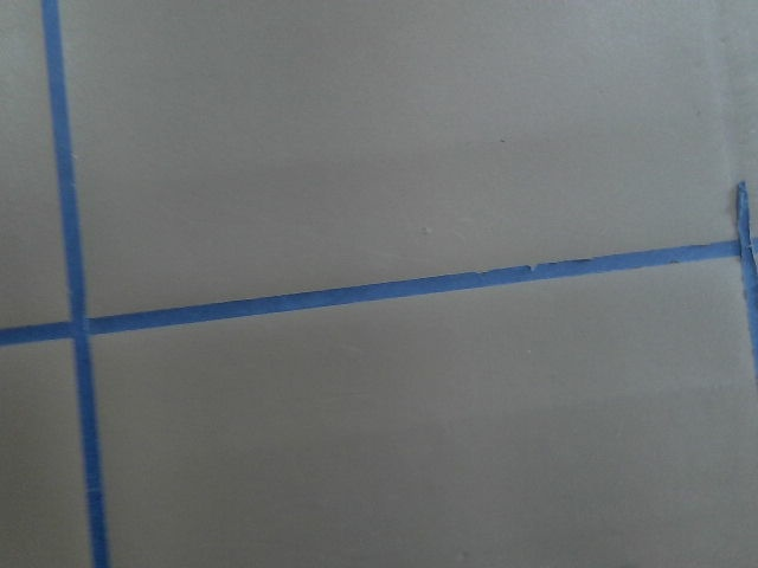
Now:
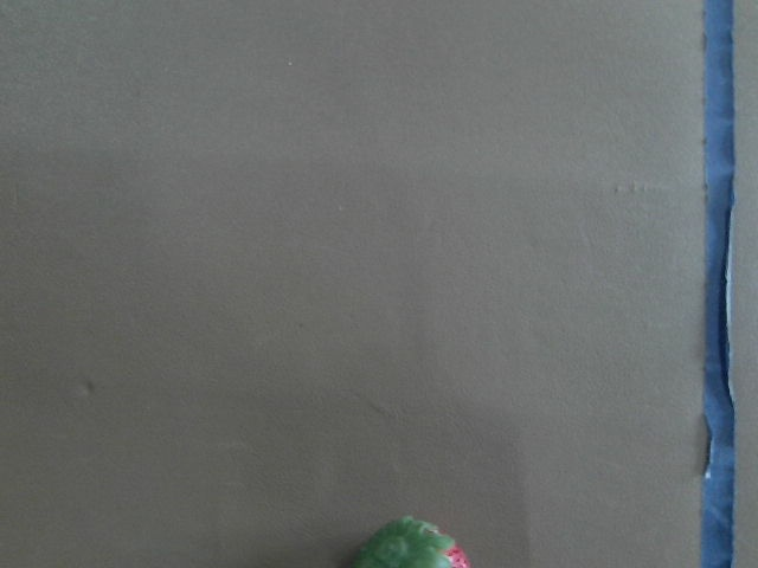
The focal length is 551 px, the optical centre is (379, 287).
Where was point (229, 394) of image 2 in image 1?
[538, 537]
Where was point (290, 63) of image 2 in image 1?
[526, 347]
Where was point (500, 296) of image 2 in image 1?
[664, 453]
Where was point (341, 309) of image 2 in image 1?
[586, 479]
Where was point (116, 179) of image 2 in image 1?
[447, 434]
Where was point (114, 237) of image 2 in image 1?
[455, 467]
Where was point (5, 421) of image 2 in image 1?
out of view
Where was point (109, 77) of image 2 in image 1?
[426, 376]
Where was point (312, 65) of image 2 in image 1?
[538, 346]
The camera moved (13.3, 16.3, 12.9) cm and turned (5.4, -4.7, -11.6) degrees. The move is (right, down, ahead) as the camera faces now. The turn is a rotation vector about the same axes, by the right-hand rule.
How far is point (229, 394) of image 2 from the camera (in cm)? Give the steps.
Same point in image 1: (538, 537)
Lens distortion: small
Without the rotation = (538, 537) rotated by (-5.4, 4.7, 11.6) degrees = (534, 644)
Disparity in x = 534 − 229 = 305 px
Pixels from centre = 534 − 379 = 155 px
Depth = (focal length × move right − pixels from centre × move ahead) ÷ disparity = (551 × 13.3 − 155 × 12.9) ÷ 305 = (7328.3 − 1999.5) ÷ 305 = 5328.8 ÷ 305 = 17.5 cm
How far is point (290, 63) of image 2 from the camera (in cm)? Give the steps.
Same point in image 1: (526, 347)
Lens distortion: small
Without the rotation = (526, 347) rotated by (-5.4, 4.7, 11.6) degrees = (557, 437)
Disparity in y = 437 − 63 = 374 px
Pixels from centre = 437 − 287 = 150 px
Depth = (focal length × move down − pixels from centre × move ahead) ÷ disparity = (551 × 16.3 − 150 × 12.9) ÷ 374 = (8981.3 − 1935) ÷ 374 = 7046.3 ÷ 374 = 18.8 cm
